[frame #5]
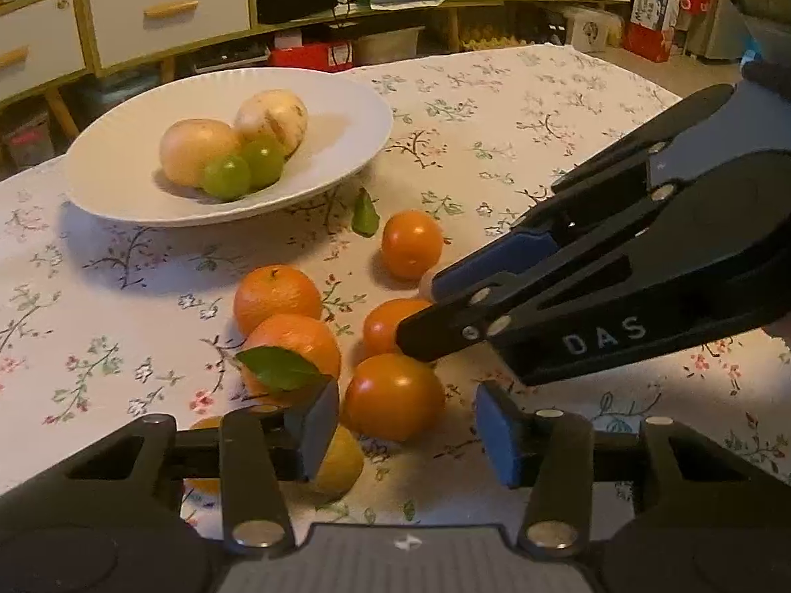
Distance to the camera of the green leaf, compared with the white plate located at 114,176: closer.
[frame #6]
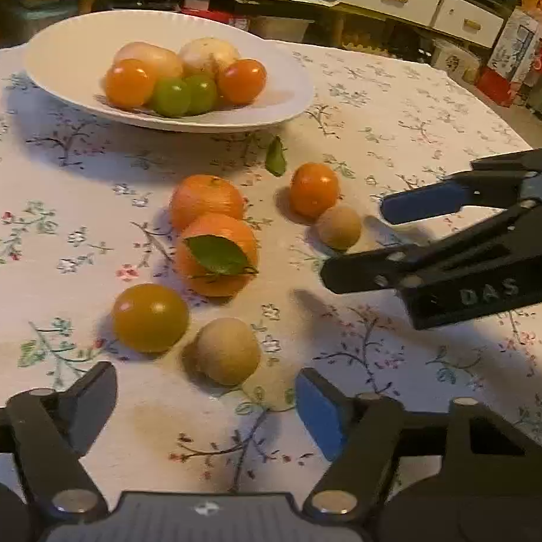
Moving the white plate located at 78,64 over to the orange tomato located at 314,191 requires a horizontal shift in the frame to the right.
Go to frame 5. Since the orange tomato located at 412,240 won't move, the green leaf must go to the right in the image to meet it.
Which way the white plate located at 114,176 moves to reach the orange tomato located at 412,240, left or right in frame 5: right.
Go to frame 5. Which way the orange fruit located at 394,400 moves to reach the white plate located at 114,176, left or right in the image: left.
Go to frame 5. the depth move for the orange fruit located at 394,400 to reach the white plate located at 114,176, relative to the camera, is farther
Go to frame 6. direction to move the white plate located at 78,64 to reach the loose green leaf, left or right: right
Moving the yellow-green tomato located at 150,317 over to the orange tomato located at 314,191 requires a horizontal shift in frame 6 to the right.
